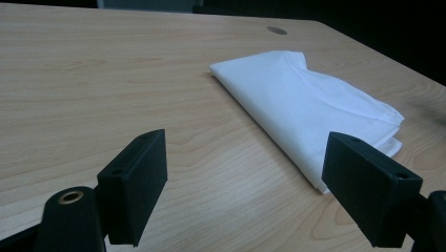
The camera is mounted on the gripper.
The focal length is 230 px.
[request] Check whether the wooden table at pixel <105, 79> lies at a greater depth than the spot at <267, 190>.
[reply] yes
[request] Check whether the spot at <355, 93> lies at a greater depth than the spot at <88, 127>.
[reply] yes
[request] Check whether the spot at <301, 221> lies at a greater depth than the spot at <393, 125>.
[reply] no
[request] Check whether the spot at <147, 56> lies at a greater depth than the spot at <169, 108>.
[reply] yes
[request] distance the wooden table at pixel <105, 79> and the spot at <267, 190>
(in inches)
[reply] 8.3 inches
